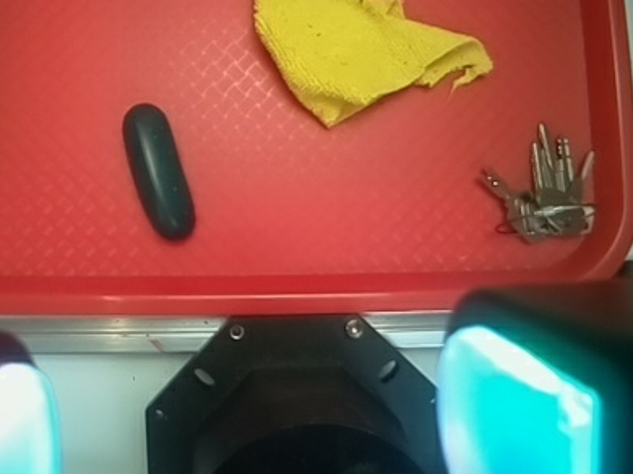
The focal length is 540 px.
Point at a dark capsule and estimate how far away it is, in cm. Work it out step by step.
Location: (158, 172)
Edge pixels: (137, 106), (179, 241)
Apparent size = sqrt((179 - 137)^2 + (241 - 106)^2) = 141 px
Physical size: about 7.1 cm
Distance from the camera = focal length * physical size / apparent size = 540 * 7.1 / 141 = 27.2 cm
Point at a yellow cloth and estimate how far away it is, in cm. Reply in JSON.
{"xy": [353, 18], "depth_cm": 26.9}
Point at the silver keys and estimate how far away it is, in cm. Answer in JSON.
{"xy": [544, 195], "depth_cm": 28.1}
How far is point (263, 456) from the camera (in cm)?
19.1
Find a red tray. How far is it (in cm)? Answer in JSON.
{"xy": [247, 268], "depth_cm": 28.2}
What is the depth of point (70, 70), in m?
0.286
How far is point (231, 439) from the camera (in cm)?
21.0
